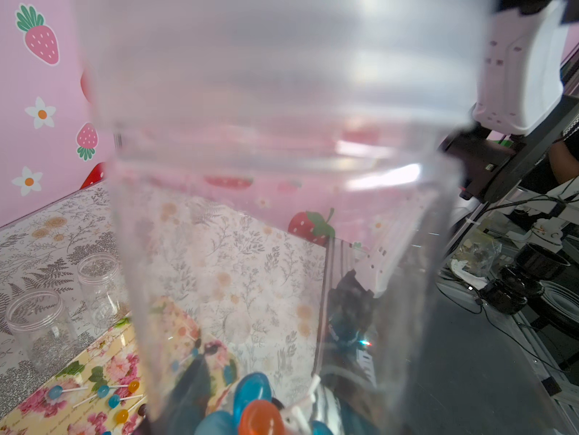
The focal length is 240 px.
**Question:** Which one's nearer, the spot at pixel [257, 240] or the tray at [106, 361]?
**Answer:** The tray at [106, 361].

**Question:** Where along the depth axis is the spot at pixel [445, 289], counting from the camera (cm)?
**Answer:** ~70.9 cm.

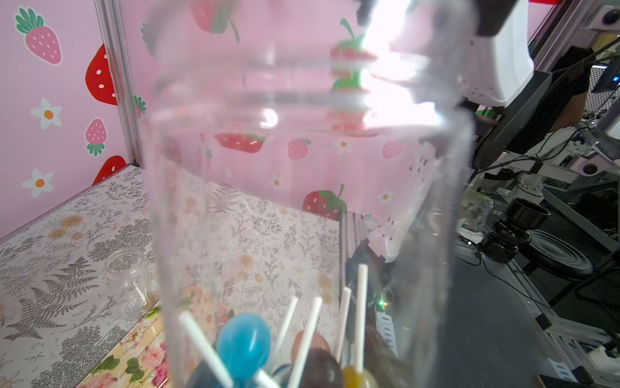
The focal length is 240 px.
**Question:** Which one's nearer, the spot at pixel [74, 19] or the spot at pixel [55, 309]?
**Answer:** The spot at pixel [55, 309].

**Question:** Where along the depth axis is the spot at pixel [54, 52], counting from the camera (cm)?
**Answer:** ~49.7 cm.

